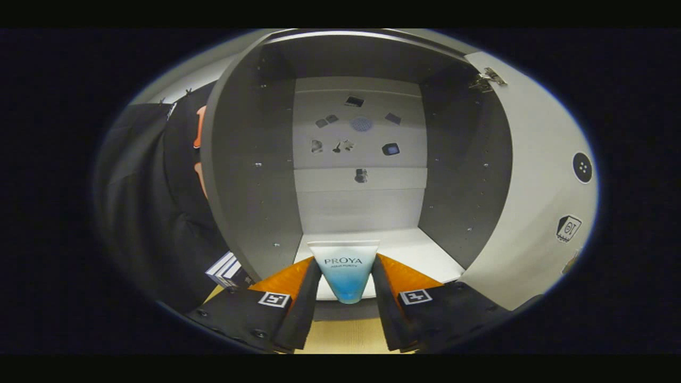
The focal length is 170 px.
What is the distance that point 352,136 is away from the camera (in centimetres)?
43.1

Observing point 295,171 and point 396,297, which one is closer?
point 396,297

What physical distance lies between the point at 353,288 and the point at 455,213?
32.4cm

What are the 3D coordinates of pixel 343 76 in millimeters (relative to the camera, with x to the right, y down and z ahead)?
(-4, -392, 376)

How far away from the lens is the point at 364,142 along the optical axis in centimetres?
43.8

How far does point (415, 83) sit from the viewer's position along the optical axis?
1.258ft

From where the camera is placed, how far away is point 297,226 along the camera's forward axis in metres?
0.442

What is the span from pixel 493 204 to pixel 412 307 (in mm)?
281

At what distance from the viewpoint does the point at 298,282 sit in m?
0.102

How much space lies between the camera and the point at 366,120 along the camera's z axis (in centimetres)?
42.1

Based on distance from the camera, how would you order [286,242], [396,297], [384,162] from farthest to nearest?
[384,162]
[286,242]
[396,297]

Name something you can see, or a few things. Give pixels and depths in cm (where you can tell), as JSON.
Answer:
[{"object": "small striped box", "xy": [229, 271], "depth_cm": 36.7}, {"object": "cabinet door", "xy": [537, 175]}, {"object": "white-to-blue tube", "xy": [345, 270], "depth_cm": 13.4}, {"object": "white floor", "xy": [415, 255], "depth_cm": 39.0}]

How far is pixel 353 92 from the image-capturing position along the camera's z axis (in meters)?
0.395

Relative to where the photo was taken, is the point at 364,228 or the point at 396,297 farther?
the point at 364,228

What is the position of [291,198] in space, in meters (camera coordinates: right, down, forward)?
(-0.128, -0.001, 0.406)

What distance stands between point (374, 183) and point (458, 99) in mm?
334

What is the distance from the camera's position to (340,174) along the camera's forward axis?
45.4cm

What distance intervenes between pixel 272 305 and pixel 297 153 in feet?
1.371
